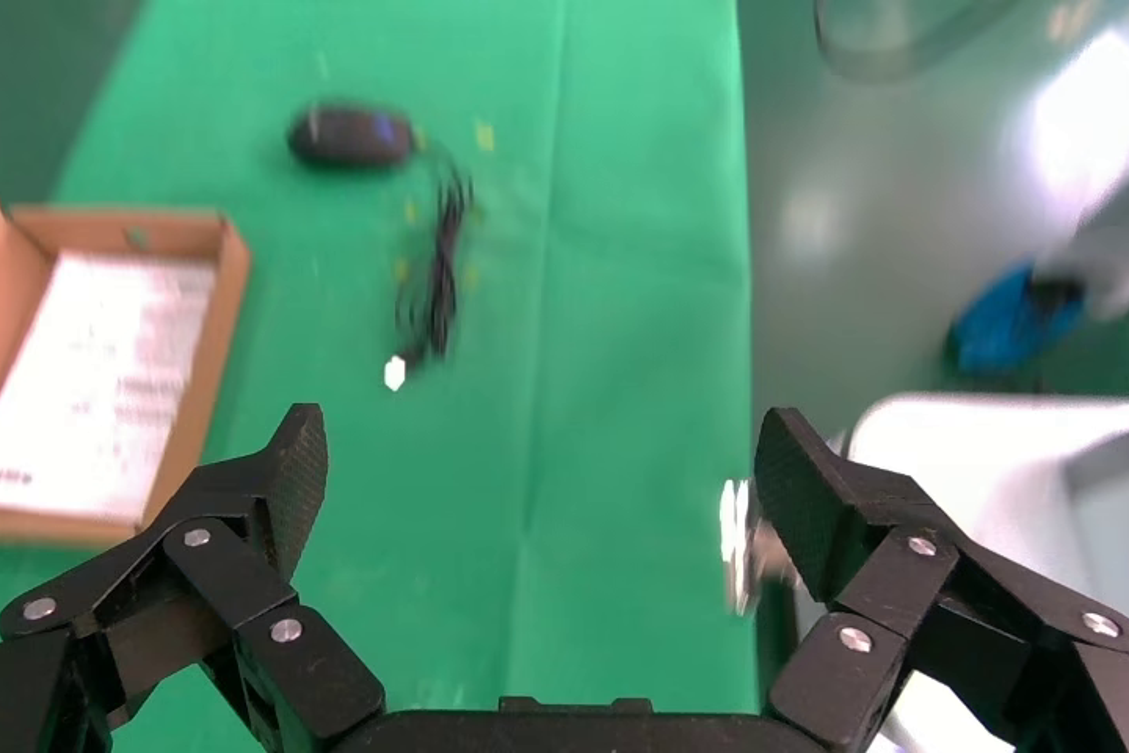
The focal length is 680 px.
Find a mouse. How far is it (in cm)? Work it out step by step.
Pixel: (347, 135)
Edges: (289, 135), (413, 135)
Apparent size = 413 − 289 = 124 px
Real size ≈ 10.6 cm
Depth = focal length × real size ÷ apparent size = 680 × 10.6 ÷ 124 = 58.1 cm
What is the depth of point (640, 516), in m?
0.45
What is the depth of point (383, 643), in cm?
42.1
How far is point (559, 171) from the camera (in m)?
0.58
